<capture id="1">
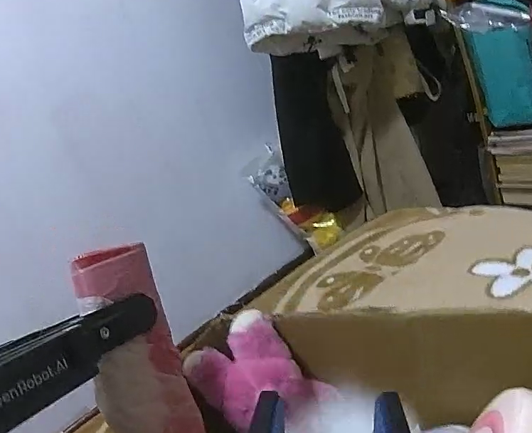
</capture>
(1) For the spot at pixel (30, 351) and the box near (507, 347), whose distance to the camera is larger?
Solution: box near (507, 347)
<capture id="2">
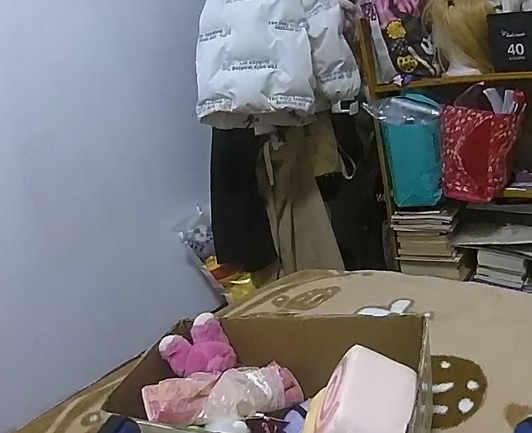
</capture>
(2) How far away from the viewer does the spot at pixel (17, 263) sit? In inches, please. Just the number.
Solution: 44.3
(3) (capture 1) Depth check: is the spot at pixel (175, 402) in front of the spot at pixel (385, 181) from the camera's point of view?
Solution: Yes
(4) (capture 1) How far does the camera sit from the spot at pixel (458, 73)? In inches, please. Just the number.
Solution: 44.2
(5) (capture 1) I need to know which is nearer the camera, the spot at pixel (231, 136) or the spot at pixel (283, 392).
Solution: spot at pixel (283, 392)
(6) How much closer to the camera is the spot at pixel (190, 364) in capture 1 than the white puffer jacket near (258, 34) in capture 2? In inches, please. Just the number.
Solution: 31.7
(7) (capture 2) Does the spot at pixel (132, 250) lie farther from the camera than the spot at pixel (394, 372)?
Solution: Yes
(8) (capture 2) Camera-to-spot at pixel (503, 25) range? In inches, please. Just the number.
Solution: 38.0
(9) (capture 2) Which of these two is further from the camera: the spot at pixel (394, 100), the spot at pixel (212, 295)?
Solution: spot at pixel (212, 295)
